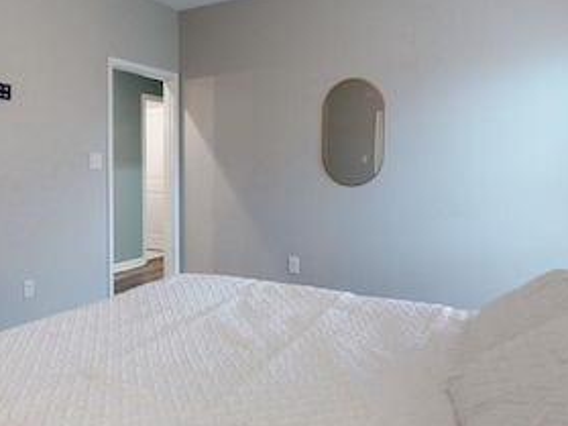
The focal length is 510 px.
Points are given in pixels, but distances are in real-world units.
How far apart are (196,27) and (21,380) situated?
3.67 m

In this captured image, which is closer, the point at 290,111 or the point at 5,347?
the point at 5,347

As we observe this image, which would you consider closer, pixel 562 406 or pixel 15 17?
pixel 562 406

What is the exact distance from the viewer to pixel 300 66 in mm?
3902

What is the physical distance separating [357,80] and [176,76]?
1607mm

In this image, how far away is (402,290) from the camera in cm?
374

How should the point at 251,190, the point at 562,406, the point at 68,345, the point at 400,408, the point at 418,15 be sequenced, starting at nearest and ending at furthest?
the point at 562,406 → the point at 400,408 → the point at 68,345 → the point at 418,15 → the point at 251,190

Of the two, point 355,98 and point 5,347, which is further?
point 355,98

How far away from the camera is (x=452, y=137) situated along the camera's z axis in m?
3.51

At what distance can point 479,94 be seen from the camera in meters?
3.42

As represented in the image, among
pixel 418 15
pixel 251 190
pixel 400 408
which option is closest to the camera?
pixel 400 408

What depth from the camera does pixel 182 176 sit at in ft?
14.6

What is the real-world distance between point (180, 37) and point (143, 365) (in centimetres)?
360

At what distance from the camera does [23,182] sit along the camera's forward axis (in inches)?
120

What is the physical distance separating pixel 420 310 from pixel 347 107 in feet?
7.09

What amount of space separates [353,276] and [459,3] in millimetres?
1996

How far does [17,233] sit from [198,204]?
1661 mm

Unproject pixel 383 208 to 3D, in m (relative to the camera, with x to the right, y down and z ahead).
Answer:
(0.67, -0.05, 3.75)

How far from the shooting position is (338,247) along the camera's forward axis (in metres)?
3.91

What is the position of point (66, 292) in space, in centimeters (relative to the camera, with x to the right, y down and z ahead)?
(-152, 54, 343)

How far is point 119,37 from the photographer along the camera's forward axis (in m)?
3.70

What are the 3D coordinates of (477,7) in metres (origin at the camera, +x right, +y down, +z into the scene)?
(1.22, -1.33, 3.35)

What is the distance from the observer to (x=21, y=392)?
1146 millimetres
